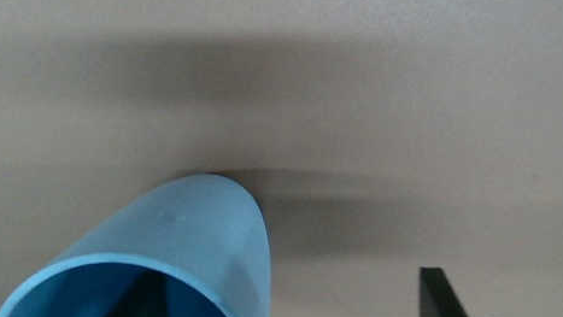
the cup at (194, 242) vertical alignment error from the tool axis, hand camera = up by 2 centimeters
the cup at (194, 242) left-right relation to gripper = left
